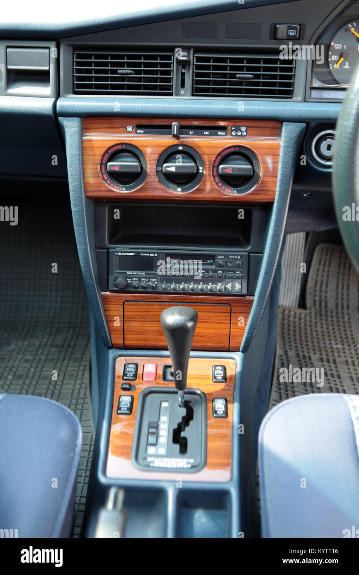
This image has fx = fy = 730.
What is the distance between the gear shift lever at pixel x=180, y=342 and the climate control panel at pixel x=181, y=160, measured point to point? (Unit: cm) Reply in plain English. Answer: Straight-line distance, the gear shift lever at pixel x=180, y=342 to the climate control panel at pixel x=181, y=160: 24.3 centimetres.
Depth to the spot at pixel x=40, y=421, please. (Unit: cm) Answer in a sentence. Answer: The spot at pixel x=40, y=421 has a depth from the camera of 83.6 centimetres.
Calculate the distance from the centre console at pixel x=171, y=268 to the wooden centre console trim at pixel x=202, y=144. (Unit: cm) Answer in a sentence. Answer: In the real scene, the centre console at pixel x=171, y=268 and the wooden centre console trim at pixel x=202, y=144 are separated by 17.3 centimetres, point to point.
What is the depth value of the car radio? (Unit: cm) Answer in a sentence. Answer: From where the picture was taken, the car radio is about 99.7 centimetres away.
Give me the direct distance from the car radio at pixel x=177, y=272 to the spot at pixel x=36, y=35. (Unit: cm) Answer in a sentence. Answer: As the crow flies, the car radio at pixel x=177, y=272 to the spot at pixel x=36, y=35 is 36.0 centimetres.
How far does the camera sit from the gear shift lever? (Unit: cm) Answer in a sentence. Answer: The camera sees the gear shift lever at a depth of 86.8 centimetres.
